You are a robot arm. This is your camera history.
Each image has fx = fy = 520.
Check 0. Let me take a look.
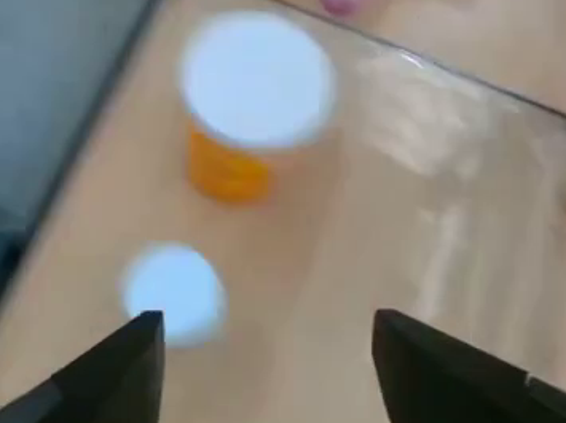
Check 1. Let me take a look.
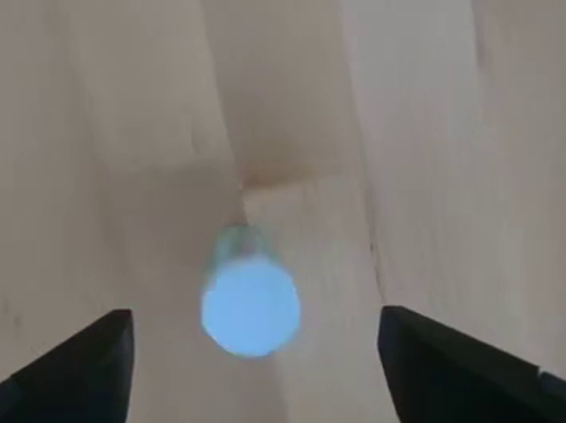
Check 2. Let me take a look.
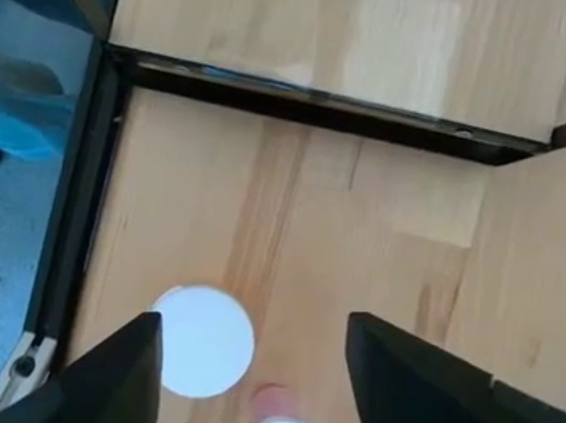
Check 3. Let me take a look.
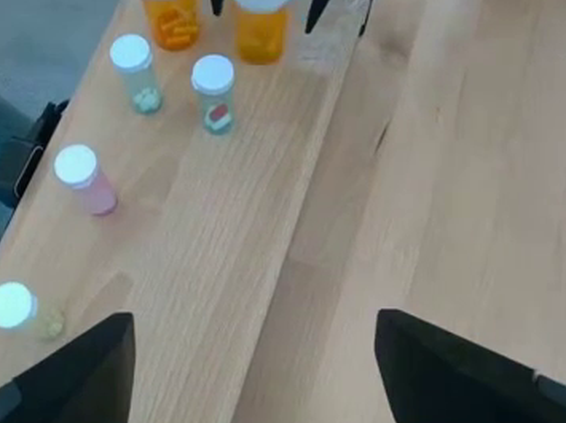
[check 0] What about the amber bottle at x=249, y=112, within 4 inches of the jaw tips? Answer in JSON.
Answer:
{"answer": true}
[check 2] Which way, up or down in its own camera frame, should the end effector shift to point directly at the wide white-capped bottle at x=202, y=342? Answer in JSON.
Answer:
{"answer": "down"}
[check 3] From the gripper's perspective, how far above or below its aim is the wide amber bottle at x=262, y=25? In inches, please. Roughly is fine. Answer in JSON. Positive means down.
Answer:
{"down_in": -3}
